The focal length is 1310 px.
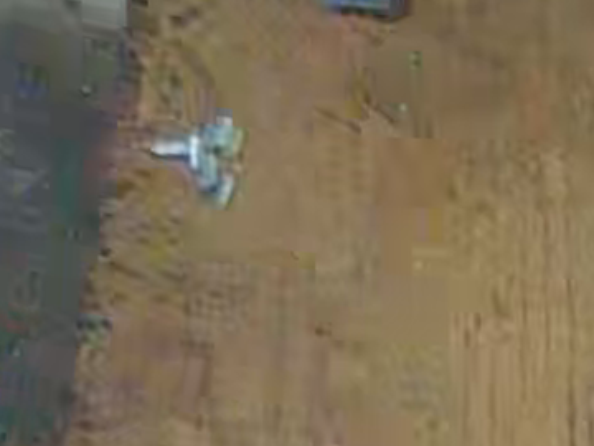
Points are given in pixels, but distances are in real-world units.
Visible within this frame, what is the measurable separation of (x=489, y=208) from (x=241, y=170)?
0.582ft

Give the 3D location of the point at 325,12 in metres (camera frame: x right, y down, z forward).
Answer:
(0.022, -0.159, 0.990)

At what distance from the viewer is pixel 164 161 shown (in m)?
0.937

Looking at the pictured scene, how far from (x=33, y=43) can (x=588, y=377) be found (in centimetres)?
45.9

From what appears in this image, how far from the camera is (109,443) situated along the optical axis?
874 mm

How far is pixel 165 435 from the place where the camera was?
88.0 cm

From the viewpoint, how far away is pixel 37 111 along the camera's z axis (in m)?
0.948

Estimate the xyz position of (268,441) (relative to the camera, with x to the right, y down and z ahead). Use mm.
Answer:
(-19, 145, 876)

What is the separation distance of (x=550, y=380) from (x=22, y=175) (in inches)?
15.43

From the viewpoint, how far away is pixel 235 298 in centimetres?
91.2

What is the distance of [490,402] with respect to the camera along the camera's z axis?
0.873 meters

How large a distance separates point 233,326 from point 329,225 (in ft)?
0.319

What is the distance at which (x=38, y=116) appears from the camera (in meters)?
0.946

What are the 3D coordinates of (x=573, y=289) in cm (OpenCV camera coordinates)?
(18.9, 4.6, 89.5)

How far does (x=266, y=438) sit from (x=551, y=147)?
0.287m

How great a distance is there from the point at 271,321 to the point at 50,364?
0.151 m

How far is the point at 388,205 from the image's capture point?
0.927 meters

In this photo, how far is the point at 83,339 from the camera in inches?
35.46
